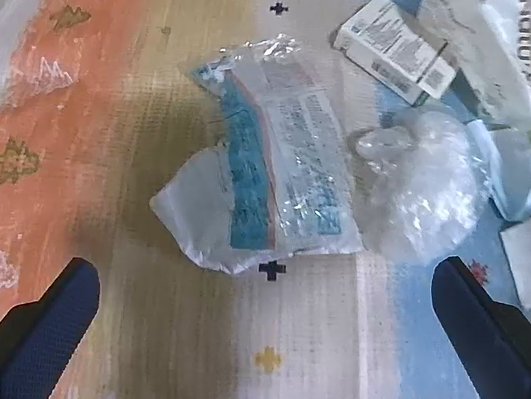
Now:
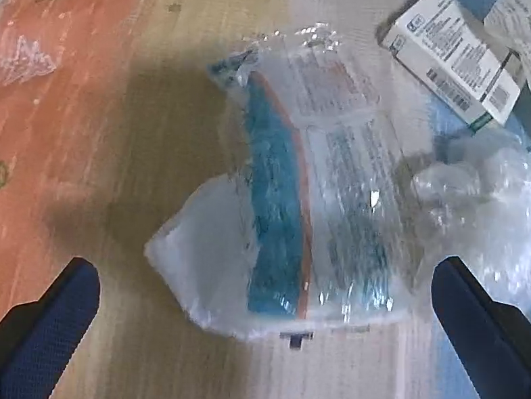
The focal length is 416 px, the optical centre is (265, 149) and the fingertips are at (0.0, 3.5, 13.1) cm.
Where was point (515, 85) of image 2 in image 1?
[450, 68]
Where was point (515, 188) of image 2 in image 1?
[439, 139]
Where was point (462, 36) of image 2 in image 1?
[400, 33]
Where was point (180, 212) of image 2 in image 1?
[176, 176]
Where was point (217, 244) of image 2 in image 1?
[205, 196]
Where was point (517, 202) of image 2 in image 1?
[440, 148]
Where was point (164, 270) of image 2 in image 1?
[165, 219]
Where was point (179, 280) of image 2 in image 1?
[177, 226]
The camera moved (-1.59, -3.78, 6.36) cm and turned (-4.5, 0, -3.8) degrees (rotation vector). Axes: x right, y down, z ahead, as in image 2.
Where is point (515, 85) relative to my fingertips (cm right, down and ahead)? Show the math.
In image 1: (450, 68)
Lens distortion: too large to triangulate
Estimated depth ≈ 25.8 cm
Right of the camera ≈ 17.9 cm
Down from the camera ≈ -4.6 cm
Offset = (right, down, depth) - fingertips = (17.9, -4.6, 25.8) - (0.0, 3.5, 13.1) = (17.9, -8.1, 12.7) cm
Between the fingers? no
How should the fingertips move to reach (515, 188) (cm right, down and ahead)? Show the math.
In image 1: (439, 139)
Lens distortion: too large to triangulate
Estimated depth ≈ 18.1 cm
Right of the camera ≈ 12.5 cm
Down from the camera ≈ 2.0 cm
Offset = (right, down, depth) - fingertips = (12.5, 2.0, 18.1) - (0.0, 3.5, 13.1) = (12.5, -1.5, 5.0) cm
Between the fingers? no
